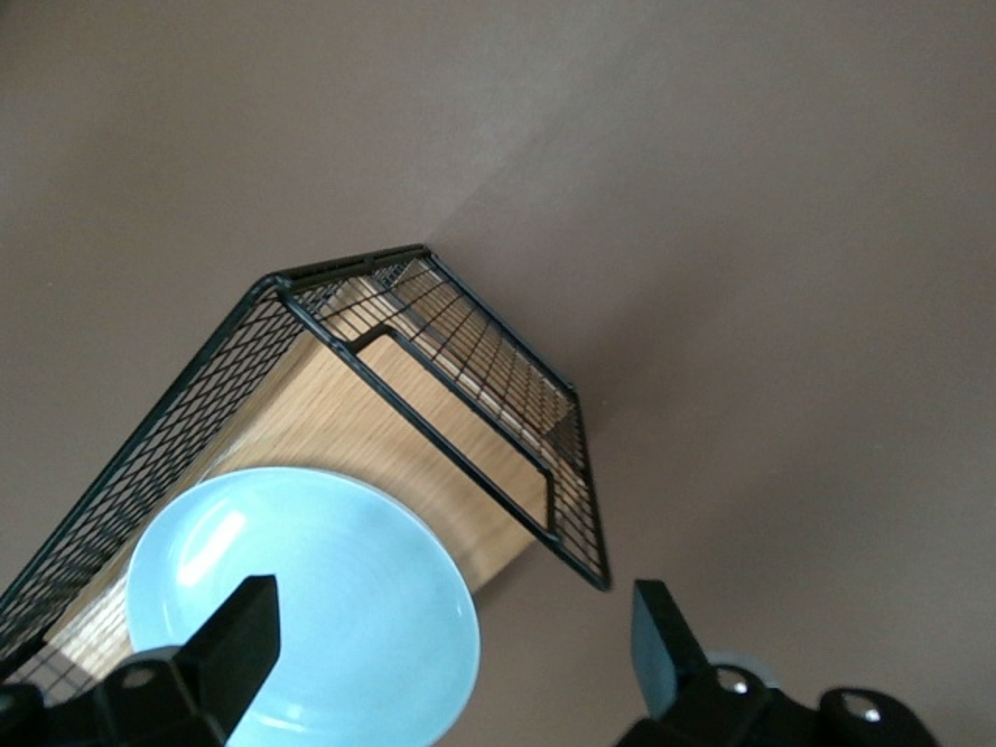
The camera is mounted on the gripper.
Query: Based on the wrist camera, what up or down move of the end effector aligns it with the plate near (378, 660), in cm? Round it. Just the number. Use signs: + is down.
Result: 11
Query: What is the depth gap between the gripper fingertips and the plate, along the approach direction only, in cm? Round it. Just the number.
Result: 15
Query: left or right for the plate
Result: left
